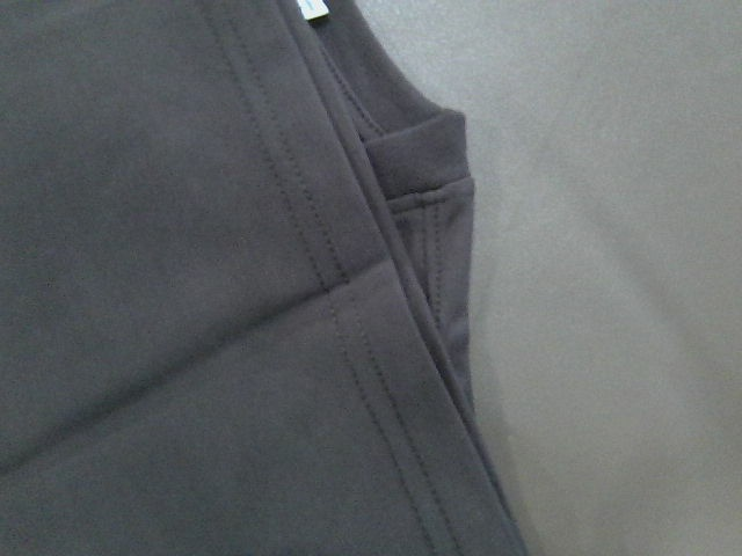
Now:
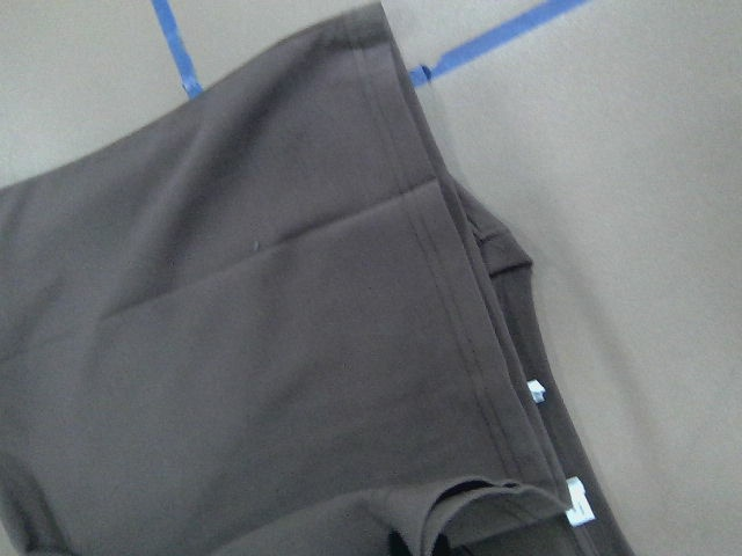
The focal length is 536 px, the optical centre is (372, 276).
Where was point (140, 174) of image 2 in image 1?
out of view
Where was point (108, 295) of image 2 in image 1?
out of view
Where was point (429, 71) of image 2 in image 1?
out of view
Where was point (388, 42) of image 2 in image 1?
out of view
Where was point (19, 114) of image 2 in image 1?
out of view
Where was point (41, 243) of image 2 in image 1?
out of view
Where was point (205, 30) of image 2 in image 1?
out of view
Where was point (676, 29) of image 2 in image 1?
out of view
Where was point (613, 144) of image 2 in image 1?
out of view
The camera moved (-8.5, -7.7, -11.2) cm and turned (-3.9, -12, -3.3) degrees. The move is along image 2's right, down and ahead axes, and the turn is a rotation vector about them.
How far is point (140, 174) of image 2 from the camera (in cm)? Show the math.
Same point in image 1: out of view, so can't triangulate
Estimated depth ~ 32.6 cm
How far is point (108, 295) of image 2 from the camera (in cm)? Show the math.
Same point in image 1: out of view, so can't triangulate
Estimated depth ~ 32.9 cm
